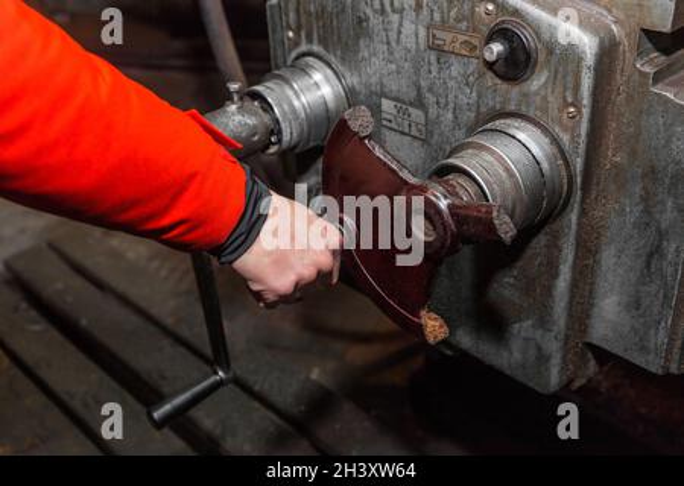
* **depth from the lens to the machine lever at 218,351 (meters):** 1.30
